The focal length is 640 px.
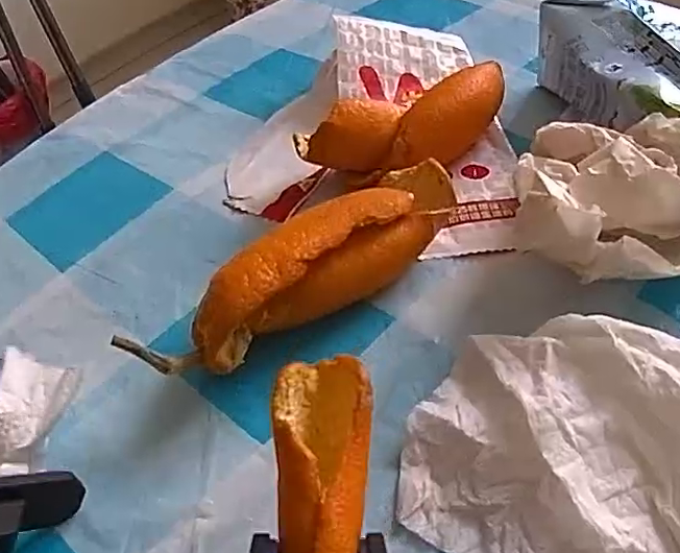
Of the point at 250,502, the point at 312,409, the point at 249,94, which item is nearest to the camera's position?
the point at 312,409

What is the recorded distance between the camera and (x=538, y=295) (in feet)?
0.643

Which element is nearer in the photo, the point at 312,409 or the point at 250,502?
the point at 312,409

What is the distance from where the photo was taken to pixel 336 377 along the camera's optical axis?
0.415 ft

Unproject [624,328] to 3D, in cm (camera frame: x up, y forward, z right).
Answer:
(-1.1, 15.8, 7.5)

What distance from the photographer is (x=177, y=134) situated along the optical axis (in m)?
0.282

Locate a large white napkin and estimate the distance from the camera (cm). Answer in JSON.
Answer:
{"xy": [633, 473], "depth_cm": 14.1}

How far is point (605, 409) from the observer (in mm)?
149

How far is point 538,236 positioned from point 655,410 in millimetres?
58

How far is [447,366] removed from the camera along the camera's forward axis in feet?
0.589

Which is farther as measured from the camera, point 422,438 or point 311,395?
point 422,438

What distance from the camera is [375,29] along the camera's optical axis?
0.284 metres

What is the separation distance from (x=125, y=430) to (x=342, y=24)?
201 millimetres

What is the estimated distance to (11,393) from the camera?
0.150 meters

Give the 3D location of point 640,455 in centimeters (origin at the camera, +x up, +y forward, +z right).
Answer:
(-4.1, 14.3, 7.5)

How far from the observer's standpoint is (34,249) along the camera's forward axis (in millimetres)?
235

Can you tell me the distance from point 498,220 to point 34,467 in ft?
0.552

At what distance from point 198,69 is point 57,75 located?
1.066 meters
